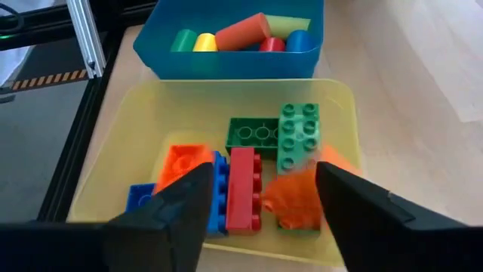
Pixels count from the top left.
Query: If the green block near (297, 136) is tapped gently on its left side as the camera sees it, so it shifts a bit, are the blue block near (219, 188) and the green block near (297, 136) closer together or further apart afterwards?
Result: further apart
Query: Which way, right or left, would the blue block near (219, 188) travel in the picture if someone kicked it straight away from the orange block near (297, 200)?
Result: left
